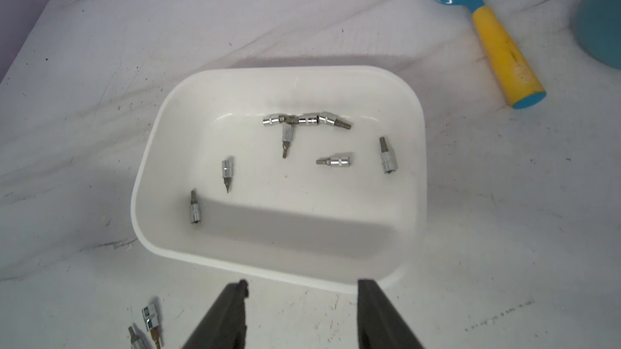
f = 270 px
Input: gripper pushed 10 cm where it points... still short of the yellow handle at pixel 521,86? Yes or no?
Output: yes
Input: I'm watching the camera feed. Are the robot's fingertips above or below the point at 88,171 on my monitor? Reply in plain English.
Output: In the 2D image, the robot's fingertips are below the point at 88,171.
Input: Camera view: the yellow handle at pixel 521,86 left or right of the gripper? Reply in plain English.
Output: Easy: right.
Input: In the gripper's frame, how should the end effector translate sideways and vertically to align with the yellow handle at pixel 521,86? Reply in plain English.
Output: It's 19.1 cm right and 2.4 cm up.
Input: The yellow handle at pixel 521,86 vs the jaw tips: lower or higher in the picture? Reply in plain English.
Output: The yellow handle at pixel 521,86 is higher in the picture.
